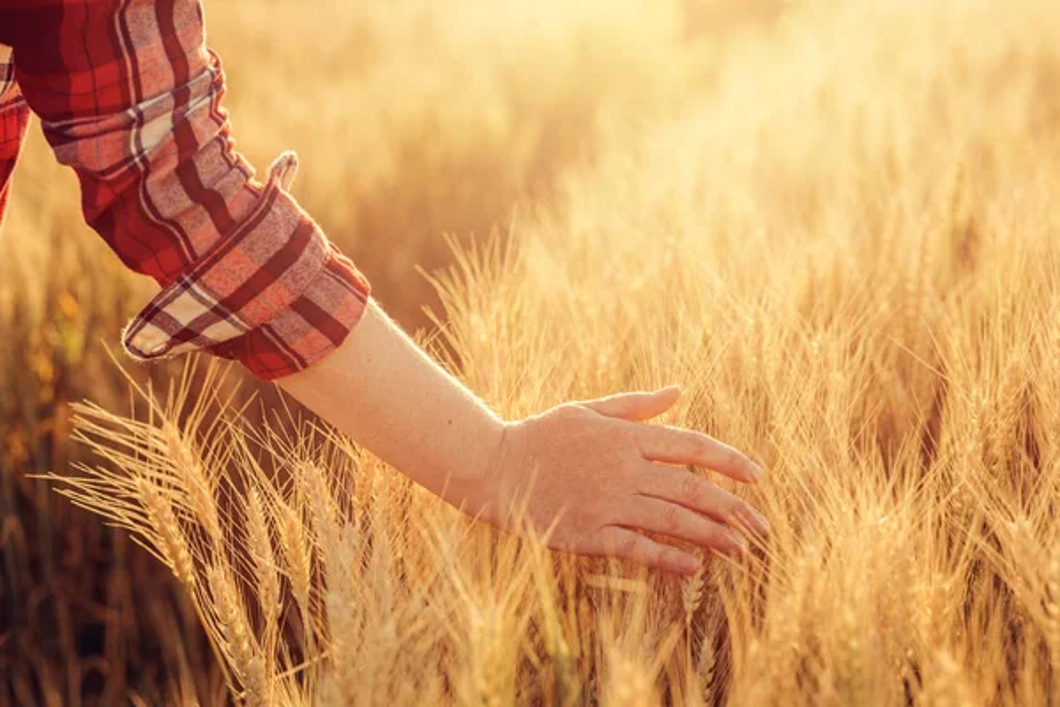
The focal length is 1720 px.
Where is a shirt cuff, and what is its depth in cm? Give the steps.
Pixel: (258, 292)
Edges: (129, 354), (340, 253)
Apparent size = √((340 − 129)² + (354 − 253)²) = 234 px
Physical size ≈ 14.5 cm
Distance from the camera = focal length × physical size ÷ apparent size = 1720 × 14.5 ÷ 234 = 106.6 cm
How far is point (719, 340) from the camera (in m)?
1.242
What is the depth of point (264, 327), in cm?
108.1
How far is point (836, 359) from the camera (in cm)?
117.7
